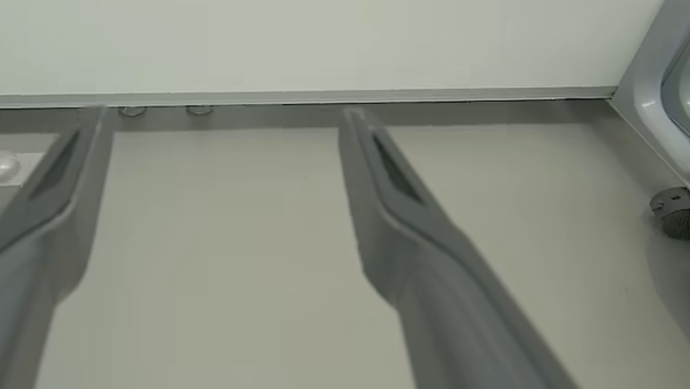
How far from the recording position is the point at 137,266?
59.0 cm

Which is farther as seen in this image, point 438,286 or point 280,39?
point 280,39

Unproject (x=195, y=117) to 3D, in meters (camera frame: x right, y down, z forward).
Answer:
(-0.198, -0.102, 0.755)

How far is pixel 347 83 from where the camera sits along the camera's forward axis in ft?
2.35

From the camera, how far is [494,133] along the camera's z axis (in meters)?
0.84

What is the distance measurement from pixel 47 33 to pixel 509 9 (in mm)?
529

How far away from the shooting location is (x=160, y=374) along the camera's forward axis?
0.53 metres

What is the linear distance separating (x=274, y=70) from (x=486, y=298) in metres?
0.62

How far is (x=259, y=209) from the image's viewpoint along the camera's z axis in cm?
67.3

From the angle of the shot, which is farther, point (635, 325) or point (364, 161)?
point (635, 325)

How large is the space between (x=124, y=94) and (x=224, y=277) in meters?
0.25

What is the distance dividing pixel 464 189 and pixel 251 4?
34.9 centimetres

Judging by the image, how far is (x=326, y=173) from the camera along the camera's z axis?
730mm

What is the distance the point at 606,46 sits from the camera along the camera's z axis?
0.78 meters

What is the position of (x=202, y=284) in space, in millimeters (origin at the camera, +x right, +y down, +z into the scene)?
(-144, 93, 593)

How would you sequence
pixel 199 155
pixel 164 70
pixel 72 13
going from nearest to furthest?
pixel 72 13
pixel 164 70
pixel 199 155

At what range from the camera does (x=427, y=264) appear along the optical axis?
8.2 centimetres

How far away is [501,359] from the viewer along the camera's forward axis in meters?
0.07

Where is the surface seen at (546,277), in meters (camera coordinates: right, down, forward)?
(0.209, 0.083, 0.693)

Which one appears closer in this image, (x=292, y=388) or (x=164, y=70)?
(x=292, y=388)

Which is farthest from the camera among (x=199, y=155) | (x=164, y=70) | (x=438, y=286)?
(x=199, y=155)

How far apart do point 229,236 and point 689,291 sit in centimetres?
49.4

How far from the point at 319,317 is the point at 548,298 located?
0.797 feet
